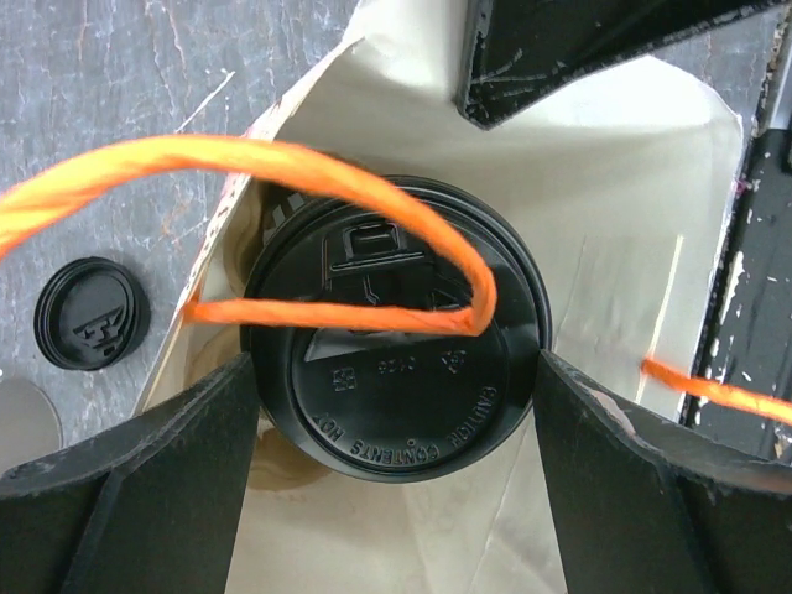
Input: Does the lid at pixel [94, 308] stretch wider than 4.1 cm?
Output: yes
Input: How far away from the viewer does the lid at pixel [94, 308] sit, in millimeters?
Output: 436 mm
